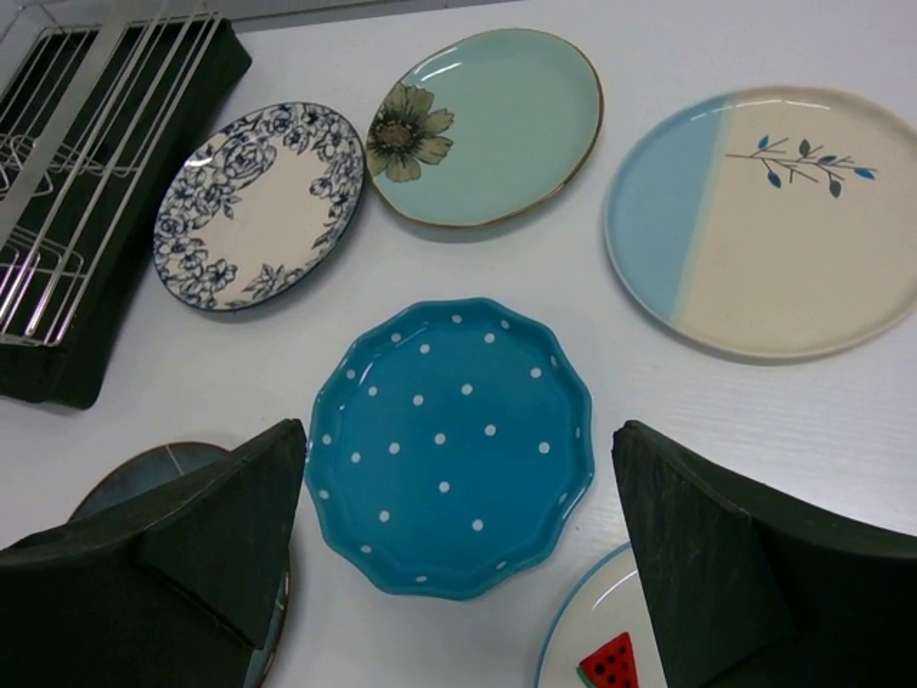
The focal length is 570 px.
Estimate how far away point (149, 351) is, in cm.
49.8
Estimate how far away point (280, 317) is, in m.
0.469
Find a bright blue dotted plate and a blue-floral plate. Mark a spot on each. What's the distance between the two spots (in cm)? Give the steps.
Bright blue dotted plate: at (450, 466), depth ≈ 37.2 cm
Blue-floral plate: at (255, 208), depth ≈ 51.2 cm
Offset in the image plane ≈ 27.5 cm
Depth offset = 51.2 - 37.2 = 14.0 cm
Total distance = sqrt(offset in the image plane^2 + depth offset^2) = sqrt(27.5^2 + 14.0^2) = 30.9 cm
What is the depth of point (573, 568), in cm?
33.5
